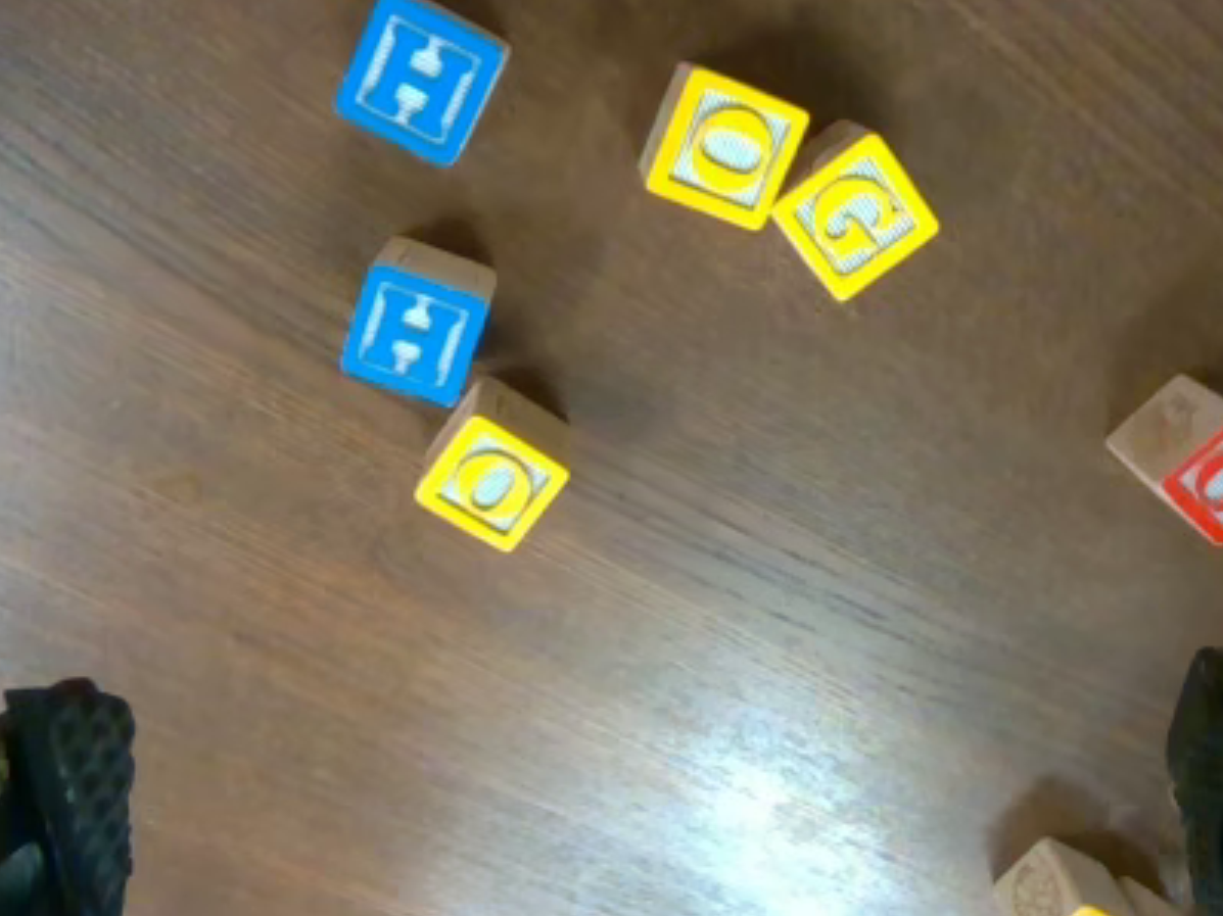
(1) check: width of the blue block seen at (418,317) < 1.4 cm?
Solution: No.
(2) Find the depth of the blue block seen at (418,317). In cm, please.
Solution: 24 cm.
